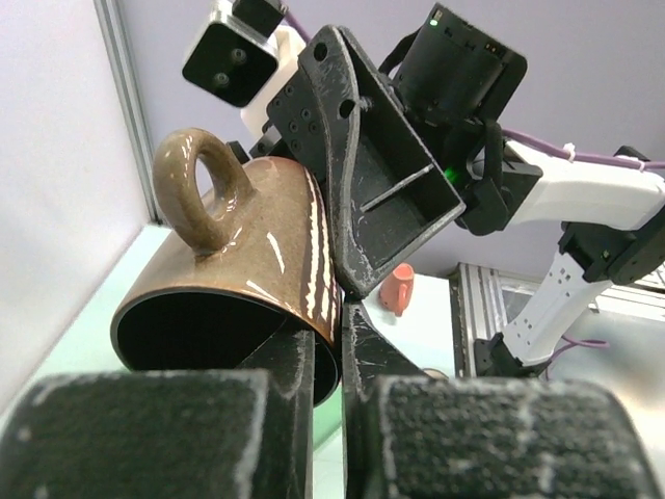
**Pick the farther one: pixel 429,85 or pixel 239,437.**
The more distant is pixel 429,85.

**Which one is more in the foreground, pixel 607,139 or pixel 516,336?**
It's pixel 516,336.

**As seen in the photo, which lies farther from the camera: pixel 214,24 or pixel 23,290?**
That's pixel 23,290.

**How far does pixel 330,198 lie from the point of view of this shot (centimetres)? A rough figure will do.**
Roughly 15 centimeters from the viewpoint.

